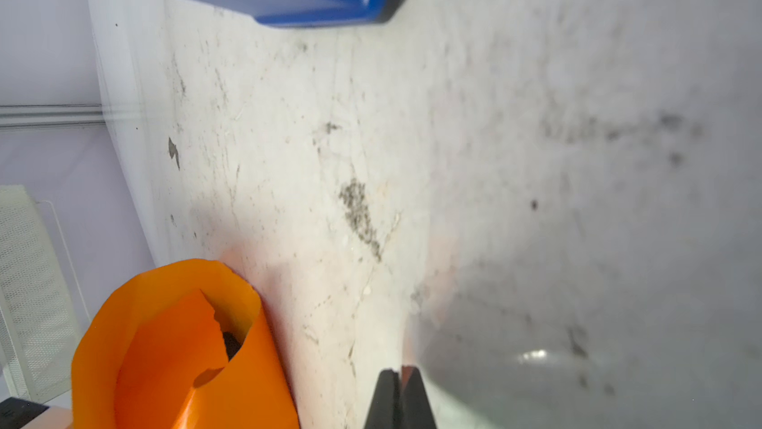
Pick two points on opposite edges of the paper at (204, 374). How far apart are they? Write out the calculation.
True size: about 11.7 cm
Endpoints: (71, 374), (283, 374)
Apparent size = 283 - 71 = 212 px
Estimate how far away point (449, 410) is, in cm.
9.5
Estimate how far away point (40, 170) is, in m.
0.604
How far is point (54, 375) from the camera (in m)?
0.486
